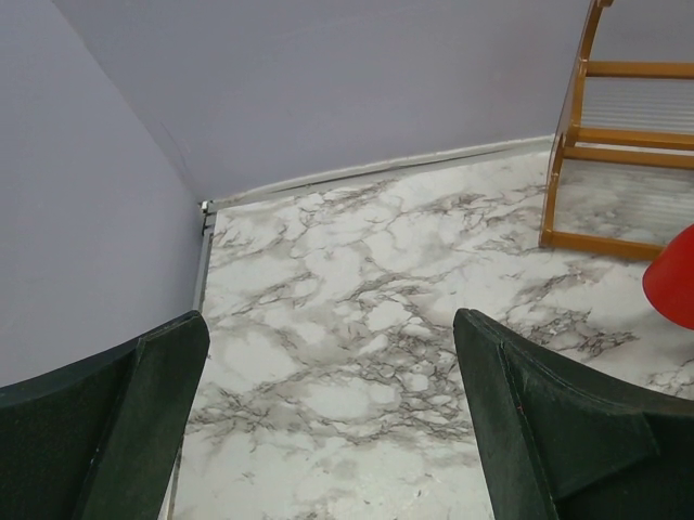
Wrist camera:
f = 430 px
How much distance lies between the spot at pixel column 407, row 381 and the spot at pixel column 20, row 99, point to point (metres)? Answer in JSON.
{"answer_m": 0.51}
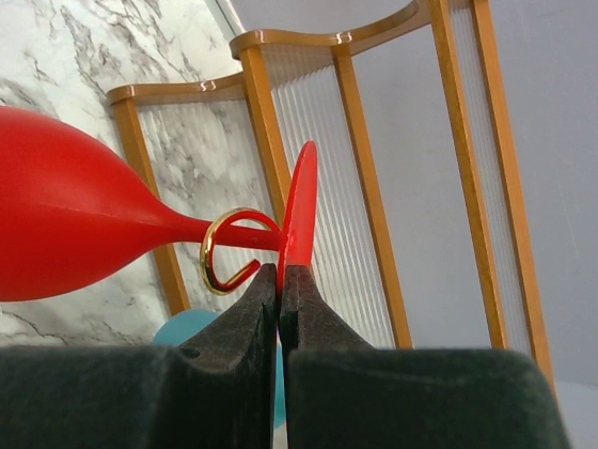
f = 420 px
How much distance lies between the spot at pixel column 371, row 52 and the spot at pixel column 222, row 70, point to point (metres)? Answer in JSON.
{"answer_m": 0.18}
